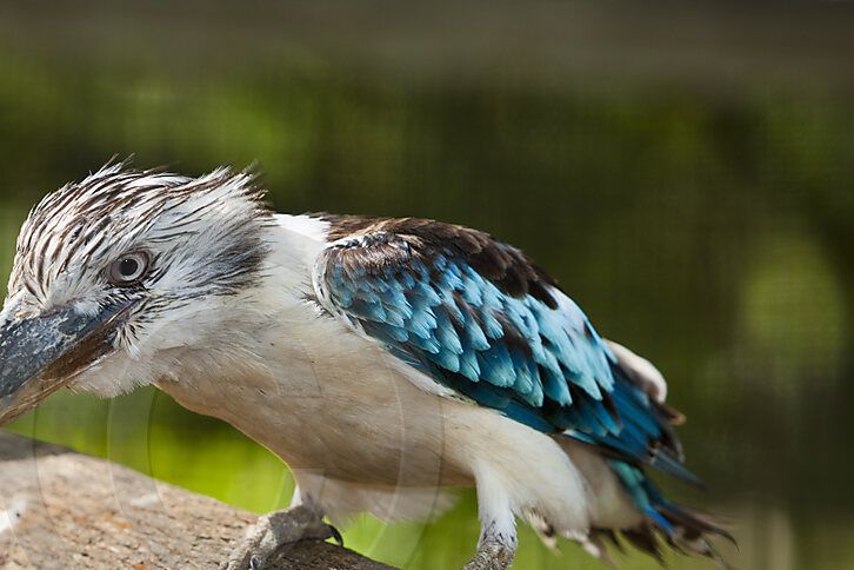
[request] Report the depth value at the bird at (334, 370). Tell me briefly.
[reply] Roughly 53.6 cm from the viewpoint.
